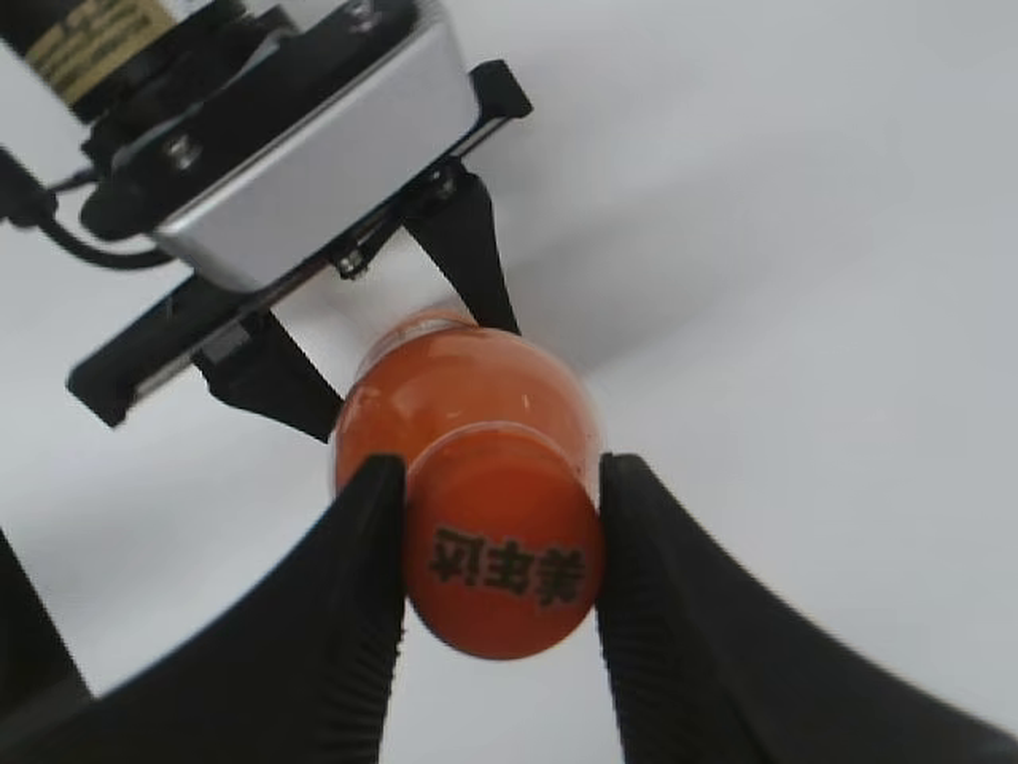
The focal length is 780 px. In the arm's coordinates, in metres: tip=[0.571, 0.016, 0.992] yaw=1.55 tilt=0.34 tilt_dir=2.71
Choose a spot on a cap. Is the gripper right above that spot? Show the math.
Cap: pixel (505, 562)
Where the gripper would land: (504, 516)
Error right in the picture: about -0.003 m
Error up in the picture: about 0.000 m
Picture right, in the arm's axes = (cos(yaw), sin(yaw)) = (cos(1.55), sin(1.55)) = (0.021, 1.000)
Picture up, in the arm's axes = (-sin(yaw), cos(yaw)) = (-1.000, 0.021)
Move = error right * picture right + error up * picture up = -0.003 * (0.021, 1.000) + 0.000 * (-1.000, 0.021) = (0.000, -0.003) m
Target = tip + move = (0.571, 0.016) + (0.000, -0.003) = (0.571, 0.013) m
Distance to move = sqrt(0.000^2 + (-0.003)^2) = 0.003 m
Lined up (within 0.02 m)? 0.003 < 0.02, so yes
